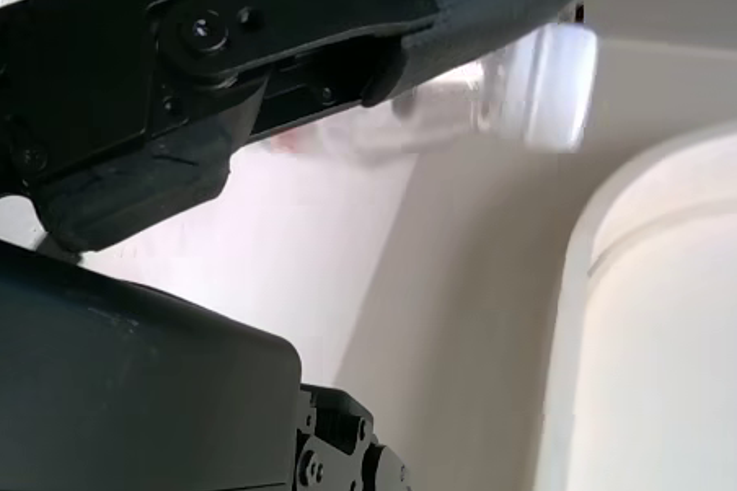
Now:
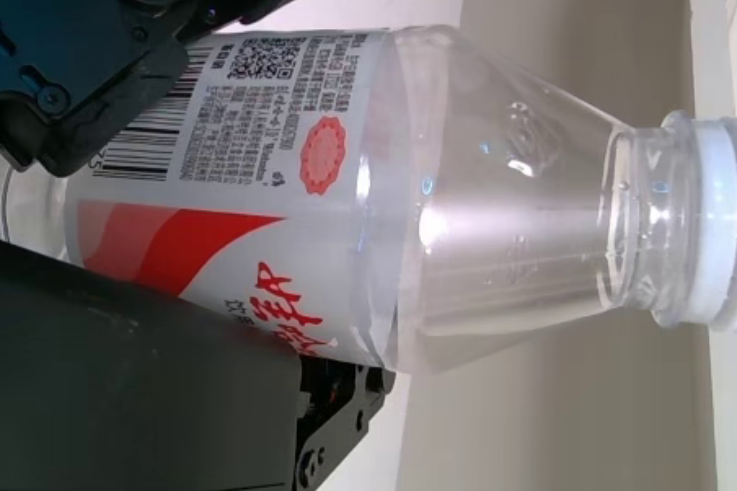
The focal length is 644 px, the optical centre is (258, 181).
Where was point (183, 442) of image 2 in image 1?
on the gripper
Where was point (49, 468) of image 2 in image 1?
on the gripper
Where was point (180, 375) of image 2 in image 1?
on the gripper
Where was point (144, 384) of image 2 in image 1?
on the gripper
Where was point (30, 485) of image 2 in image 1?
on the gripper
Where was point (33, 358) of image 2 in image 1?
on the gripper
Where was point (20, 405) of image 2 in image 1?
on the gripper
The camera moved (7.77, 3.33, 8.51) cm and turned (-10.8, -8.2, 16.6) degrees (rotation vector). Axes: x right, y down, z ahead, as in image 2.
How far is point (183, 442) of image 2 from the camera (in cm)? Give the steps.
Same point in image 1: it moves with the camera, so can't triangulate
Estimated depth ≈ 7.5 cm
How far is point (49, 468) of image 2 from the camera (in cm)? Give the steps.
Same point in image 1: it moves with the camera, so can't triangulate
Estimated depth ≈ 6.1 cm
